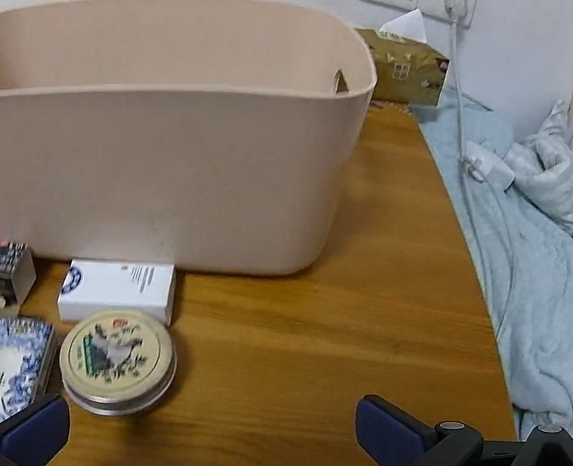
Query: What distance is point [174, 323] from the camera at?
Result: 227 millimeters
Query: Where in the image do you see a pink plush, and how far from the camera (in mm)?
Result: No pink plush in view
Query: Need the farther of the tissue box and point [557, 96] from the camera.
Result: Point [557, 96]
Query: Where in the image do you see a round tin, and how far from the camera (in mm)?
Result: [118, 359], 181 millimeters
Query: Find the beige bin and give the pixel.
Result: [115, 185]
